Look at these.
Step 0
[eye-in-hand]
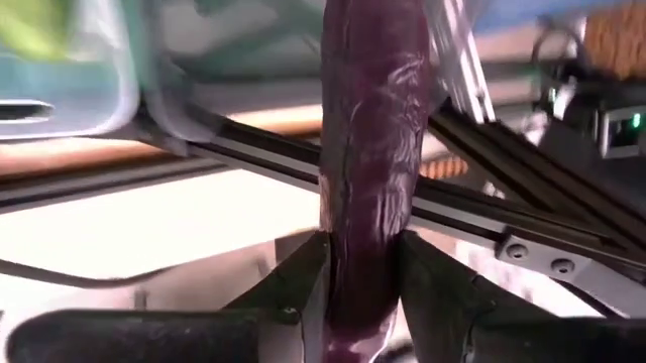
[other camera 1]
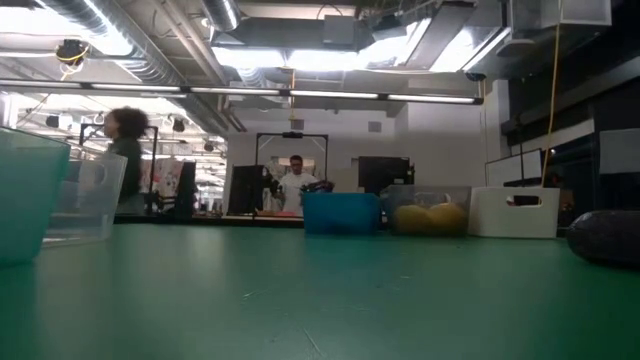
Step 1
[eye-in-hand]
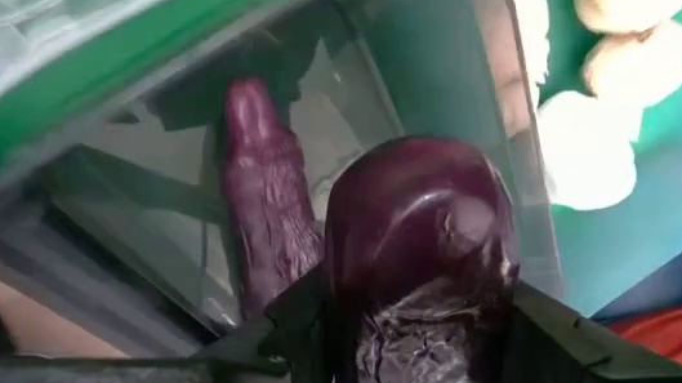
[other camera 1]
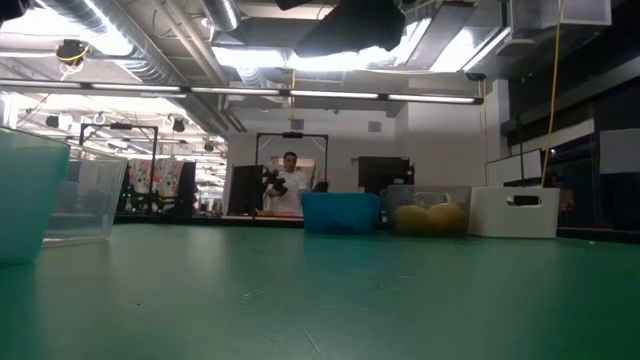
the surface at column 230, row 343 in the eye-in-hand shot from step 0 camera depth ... 4.1cm
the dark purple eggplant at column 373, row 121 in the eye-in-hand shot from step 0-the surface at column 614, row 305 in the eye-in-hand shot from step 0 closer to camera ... the dark purple eggplant at column 373, row 121 in the eye-in-hand shot from step 0
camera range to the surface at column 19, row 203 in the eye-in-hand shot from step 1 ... 13.2cm
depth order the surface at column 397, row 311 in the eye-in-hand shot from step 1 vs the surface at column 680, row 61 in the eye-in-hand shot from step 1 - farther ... the surface at column 680, row 61 in the eye-in-hand shot from step 1
